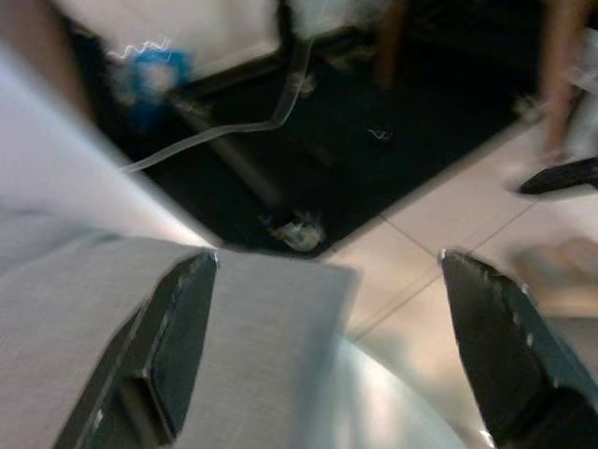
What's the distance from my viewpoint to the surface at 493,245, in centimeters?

93 cm

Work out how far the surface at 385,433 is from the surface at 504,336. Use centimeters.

21 cm

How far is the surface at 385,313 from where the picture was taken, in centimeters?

83 cm

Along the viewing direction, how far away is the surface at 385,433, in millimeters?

252 mm

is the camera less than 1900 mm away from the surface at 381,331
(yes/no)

yes

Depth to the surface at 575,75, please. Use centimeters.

101 cm

